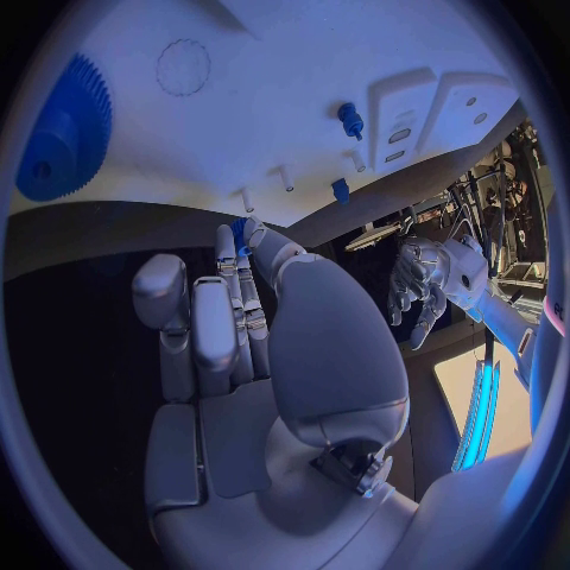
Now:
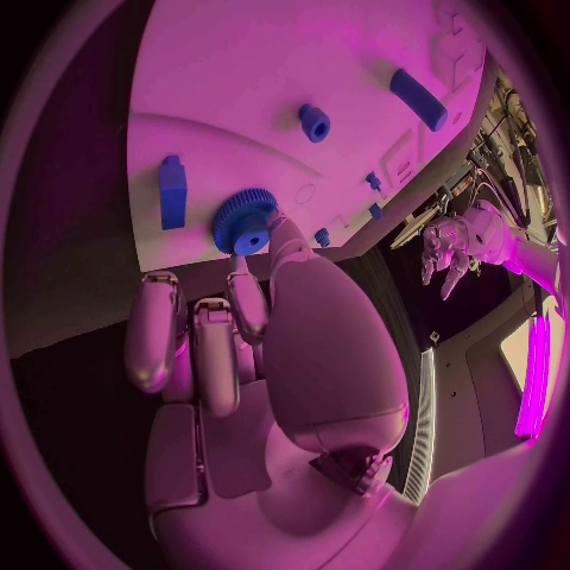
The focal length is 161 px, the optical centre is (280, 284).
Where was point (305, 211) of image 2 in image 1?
[202, 128]
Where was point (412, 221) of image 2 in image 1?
[371, 230]
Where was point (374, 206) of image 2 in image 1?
[341, 182]
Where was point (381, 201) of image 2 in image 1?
[353, 178]
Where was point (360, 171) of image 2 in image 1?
[330, 82]
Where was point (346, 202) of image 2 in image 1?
[295, 145]
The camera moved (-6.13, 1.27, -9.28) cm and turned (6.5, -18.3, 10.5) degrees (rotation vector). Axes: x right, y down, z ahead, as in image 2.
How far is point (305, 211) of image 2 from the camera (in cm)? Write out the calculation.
In image 1: (202, 128)
Lens distortion: too large to triangulate
Estimated depth ≈ 18.2 cm
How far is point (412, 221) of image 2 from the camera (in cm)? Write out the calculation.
In image 1: (371, 230)
Lens distortion: too large to triangulate
Estimated depth ≈ 118.3 cm
